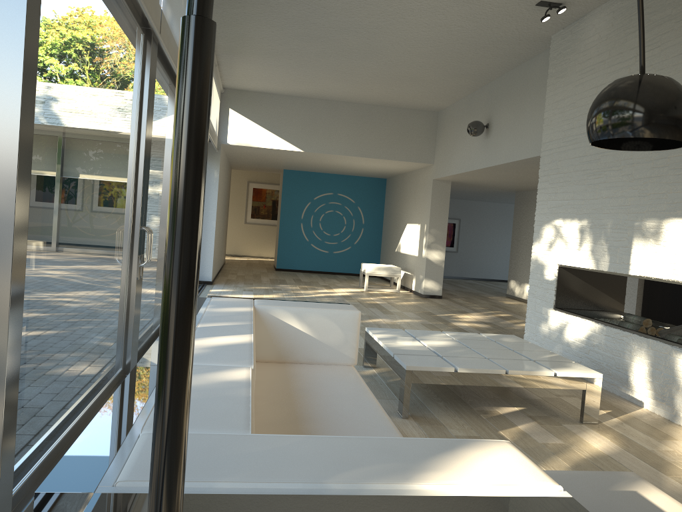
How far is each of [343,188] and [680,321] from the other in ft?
23.8

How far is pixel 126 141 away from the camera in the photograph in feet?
10.2

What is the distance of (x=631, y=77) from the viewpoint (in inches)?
64.7

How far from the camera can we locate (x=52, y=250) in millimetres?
2065

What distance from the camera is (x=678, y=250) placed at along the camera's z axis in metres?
3.80

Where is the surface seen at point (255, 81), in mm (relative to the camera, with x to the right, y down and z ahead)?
(-1229, -2401, 8479)

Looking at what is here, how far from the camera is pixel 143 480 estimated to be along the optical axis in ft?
3.00

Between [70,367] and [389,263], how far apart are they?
10.1 metres

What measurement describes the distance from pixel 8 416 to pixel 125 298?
1741 mm

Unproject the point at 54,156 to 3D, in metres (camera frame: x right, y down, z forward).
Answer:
(-0.98, -0.31, 2.02)

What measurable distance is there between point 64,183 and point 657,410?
3.76 m

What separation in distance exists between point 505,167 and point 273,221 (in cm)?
1002

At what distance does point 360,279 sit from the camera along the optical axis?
10620 mm

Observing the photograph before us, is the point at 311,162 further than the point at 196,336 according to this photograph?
Yes

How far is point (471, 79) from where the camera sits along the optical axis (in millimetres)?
7491

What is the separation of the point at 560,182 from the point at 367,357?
240 centimetres

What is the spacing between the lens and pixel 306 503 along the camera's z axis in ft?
2.96

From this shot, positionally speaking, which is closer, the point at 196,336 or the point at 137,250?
the point at 196,336

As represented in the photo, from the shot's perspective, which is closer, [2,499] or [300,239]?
[2,499]

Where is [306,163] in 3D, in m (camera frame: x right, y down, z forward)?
(-0.65, -1.60, 11.05)

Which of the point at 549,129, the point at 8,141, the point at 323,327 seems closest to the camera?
the point at 8,141

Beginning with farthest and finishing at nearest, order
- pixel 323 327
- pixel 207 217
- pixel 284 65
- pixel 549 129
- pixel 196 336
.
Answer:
1. pixel 207 217
2. pixel 284 65
3. pixel 549 129
4. pixel 323 327
5. pixel 196 336

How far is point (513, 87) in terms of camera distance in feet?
22.4
